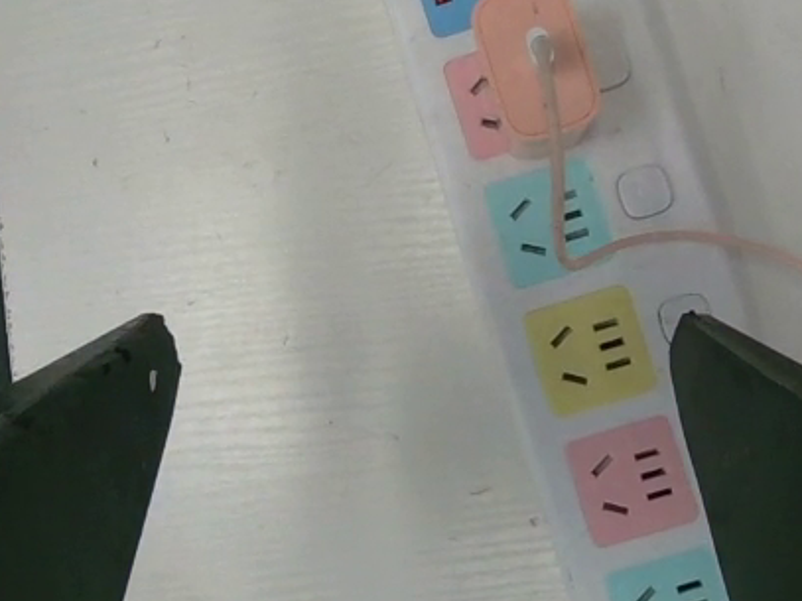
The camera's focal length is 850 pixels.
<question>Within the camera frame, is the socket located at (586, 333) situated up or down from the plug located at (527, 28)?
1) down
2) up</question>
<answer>1)</answer>
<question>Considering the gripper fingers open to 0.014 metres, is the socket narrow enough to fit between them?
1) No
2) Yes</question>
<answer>1)</answer>
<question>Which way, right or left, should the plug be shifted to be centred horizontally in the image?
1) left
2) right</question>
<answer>1)</answer>
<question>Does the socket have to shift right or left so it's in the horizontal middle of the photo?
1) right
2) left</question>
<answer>2)</answer>
